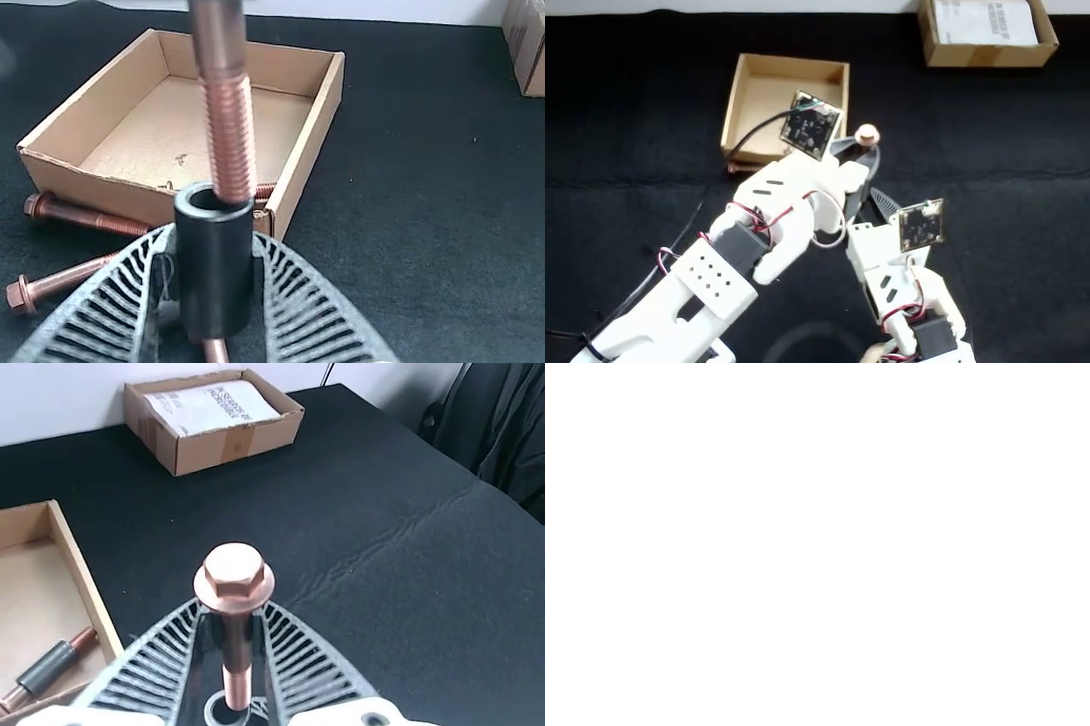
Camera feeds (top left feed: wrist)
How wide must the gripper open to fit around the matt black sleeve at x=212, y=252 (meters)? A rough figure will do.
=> 0.02
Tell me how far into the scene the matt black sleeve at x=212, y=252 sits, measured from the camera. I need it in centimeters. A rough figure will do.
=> 12
